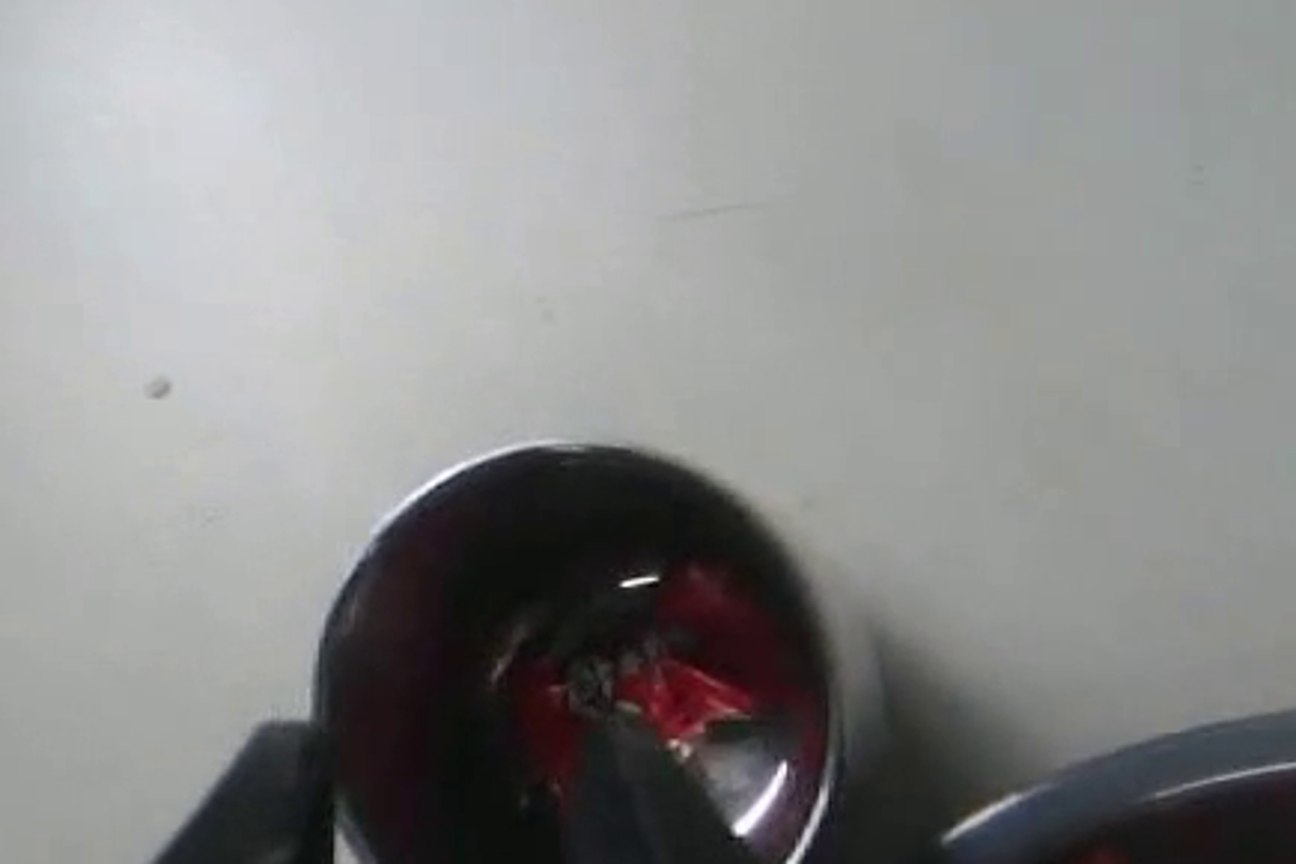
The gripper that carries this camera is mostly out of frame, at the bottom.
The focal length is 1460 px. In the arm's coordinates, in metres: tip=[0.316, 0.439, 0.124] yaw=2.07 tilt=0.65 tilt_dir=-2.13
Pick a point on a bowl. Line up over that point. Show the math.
Bowl: pixel (519, 522)
Spot straight below the gripper: (722, 778)
Error right in the picture ≈ -0.019 m
Error up in the picture ≈ 0.036 m
Picture right, in the arm's axes = (cos(yaw), sin(yaw)) = (cos(2.07), sin(2.07)) = (-0.479, 0.878)
Picture up, in the arm's axes = (-sin(yaw), cos(yaw)) = (-0.878, -0.479)
Move = error right · picture right + error up · picture up = -0.019 · (-0.479, 0.878) + 0.036 · (-0.878, -0.479) = (-0.023, -0.034) m
New position = tip + move = (0.316, 0.439) + (-0.023, -0.034) = (0.293, 0.405) m
Distance to move = √((-0.023)² + (-0.034)²) = 0.041 m
Lined up before the move (within 0.02 m)? 0.041 ≥ 0.02, so no
